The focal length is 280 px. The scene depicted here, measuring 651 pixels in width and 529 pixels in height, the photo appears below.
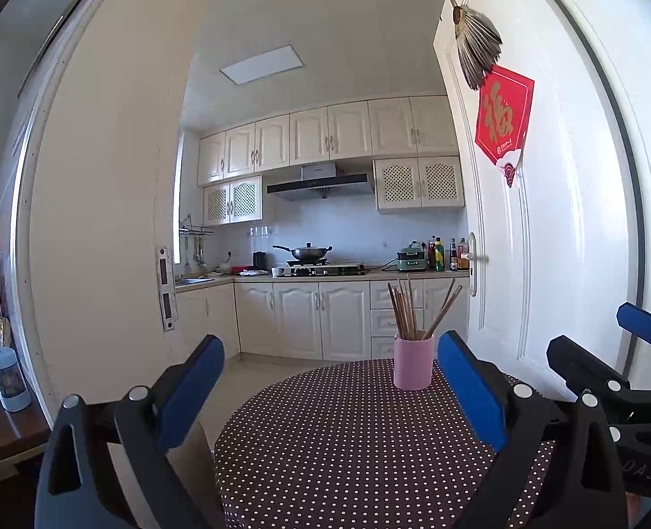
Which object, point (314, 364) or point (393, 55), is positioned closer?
point (393, 55)

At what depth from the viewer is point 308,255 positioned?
94.23 inches

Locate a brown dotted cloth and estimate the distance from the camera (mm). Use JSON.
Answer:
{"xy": [352, 455], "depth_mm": 314}

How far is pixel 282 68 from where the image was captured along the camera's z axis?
1.61 metres

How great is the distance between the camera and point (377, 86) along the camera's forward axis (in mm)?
1890

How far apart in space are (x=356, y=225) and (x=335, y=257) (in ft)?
1.17

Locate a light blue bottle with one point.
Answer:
[10,379]

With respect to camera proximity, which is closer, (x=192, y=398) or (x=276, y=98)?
(x=192, y=398)

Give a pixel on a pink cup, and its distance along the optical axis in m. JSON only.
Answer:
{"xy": [414, 361], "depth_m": 0.478}

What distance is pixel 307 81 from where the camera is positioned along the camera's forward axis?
5.921 feet

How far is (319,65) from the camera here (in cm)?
160.0

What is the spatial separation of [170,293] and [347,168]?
86.19 inches

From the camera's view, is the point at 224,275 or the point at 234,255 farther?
the point at 234,255

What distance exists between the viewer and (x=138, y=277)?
0.34 meters

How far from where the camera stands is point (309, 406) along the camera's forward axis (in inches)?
18.30

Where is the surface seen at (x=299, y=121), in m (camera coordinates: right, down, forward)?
(-0.241, -1.285, 2.248)

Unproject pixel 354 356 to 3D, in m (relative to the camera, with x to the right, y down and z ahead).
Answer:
(0.229, 0.729, 2.104)

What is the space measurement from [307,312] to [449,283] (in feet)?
3.66

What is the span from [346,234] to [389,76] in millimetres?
1462

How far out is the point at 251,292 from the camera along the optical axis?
7.567 ft

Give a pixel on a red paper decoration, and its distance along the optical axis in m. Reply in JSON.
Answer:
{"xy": [503, 116], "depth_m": 0.574}

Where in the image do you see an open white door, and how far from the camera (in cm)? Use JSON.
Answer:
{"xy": [530, 250], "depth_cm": 56.7}
